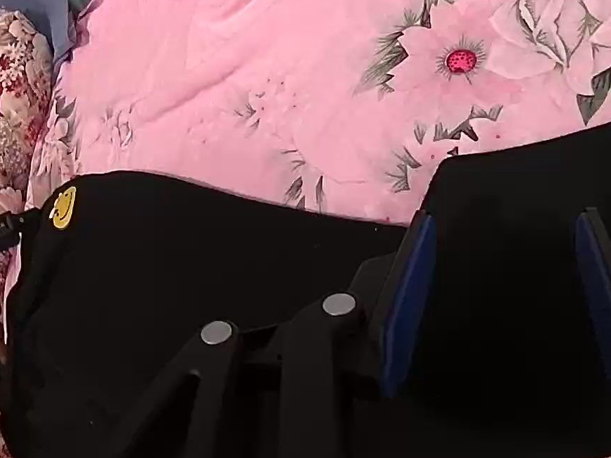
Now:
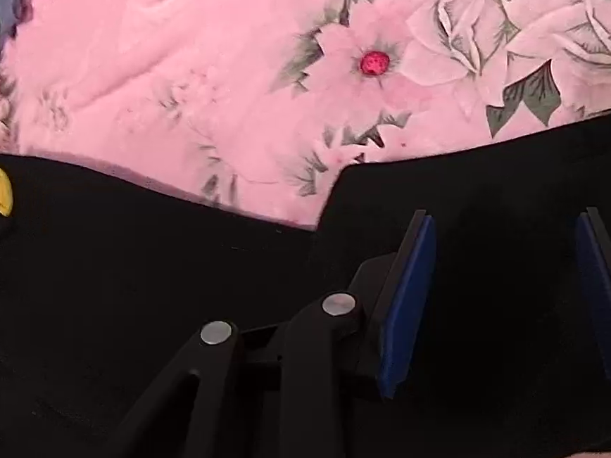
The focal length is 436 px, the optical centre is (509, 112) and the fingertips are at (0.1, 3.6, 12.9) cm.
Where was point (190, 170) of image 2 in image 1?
[272, 175]
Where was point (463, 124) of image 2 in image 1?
[555, 114]
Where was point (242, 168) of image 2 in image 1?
[329, 169]
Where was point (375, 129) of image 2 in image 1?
[467, 123]
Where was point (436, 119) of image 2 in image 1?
[528, 110]
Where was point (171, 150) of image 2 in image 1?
[250, 157]
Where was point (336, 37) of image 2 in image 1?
[420, 38]
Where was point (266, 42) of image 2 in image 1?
[346, 47]
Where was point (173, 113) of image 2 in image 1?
[251, 121]
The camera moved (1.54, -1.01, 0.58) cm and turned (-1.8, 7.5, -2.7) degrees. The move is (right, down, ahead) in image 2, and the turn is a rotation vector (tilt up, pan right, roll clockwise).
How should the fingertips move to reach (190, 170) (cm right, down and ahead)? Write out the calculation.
In image 1: (272, 175)
Lens distortion: too large to triangulate
Depth ≈ 18.9 cm
Right of the camera ≈ -17.4 cm
Down from the camera ≈ 3.2 cm
From the fingertips = (right, down, depth) - fingertips = (-17.4, 3.2, 18.9) - (0.1, 3.6, 12.9) = (-17.5, -0.4, 6.0) cm
Between the fingers? no
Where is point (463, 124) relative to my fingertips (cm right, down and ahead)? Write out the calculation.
In image 1: (555, 114)
Lens distortion: small
Without the rotation = (555, 114) rotated by (1.8, -7.5, 2.7) degrees = (498, 101)
Parallax in x = 498 - 463 = 35 px
Pixels from centre = 498 - 509 = -11 px
Depth = (focal length · move right - pixels from centre · move ahead) / parallax = (436 · 1.54 - (-11) · 0.58) / 35 = (671.44 - (-6.38)) / 35 = 677.82 / 35 = 19.4 cm
Right of the camera = (x - centre x) · depth / focal length = (463 - 509) · 19.4 / 436 = -2.0 cm
Down from the camera = (y - centre y) · depth / focal length = (124 - 112) · 19.4 / 436 = 0.5 cm
From the fingertips = (right, down, depth) - fingertips = (-2.0, 0.5, 19.4) - (0.1, 3.6, 12.9) = (-2.1, -3.1, 6.5) cm
Between the fingers? no
